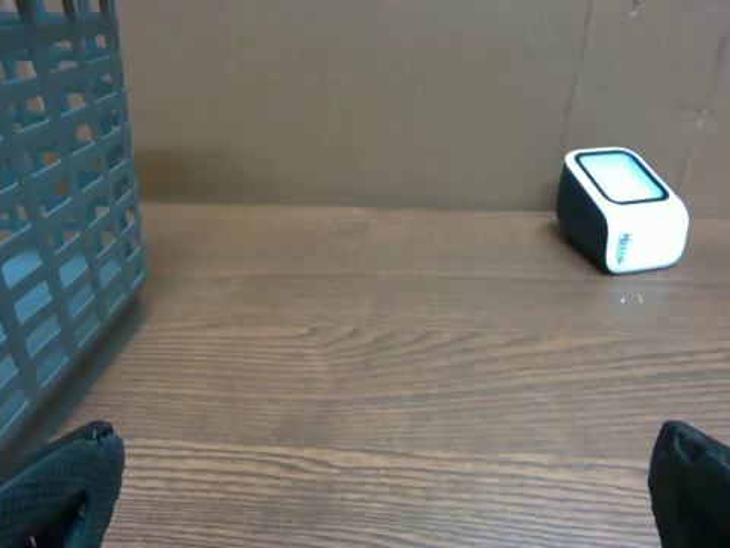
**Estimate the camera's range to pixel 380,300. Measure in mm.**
Along the camera's viewing axis, pixel 380,300 is 436 millimetres out.

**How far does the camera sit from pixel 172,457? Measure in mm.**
The range from the camera to pixel 172,457 is 294 millimetres.

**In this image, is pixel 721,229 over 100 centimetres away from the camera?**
Nope

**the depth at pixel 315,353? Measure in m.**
The camera is separated from pixel 315,353 by 0.375 metres.

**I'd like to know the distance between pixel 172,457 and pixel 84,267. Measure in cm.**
Pixel 172,457 and pixel 84,267 are 13.2 centimetres apart.

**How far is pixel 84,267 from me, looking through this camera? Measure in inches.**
From the viewpoint of this photo, pixel 84,267 is 12.5 inches away.

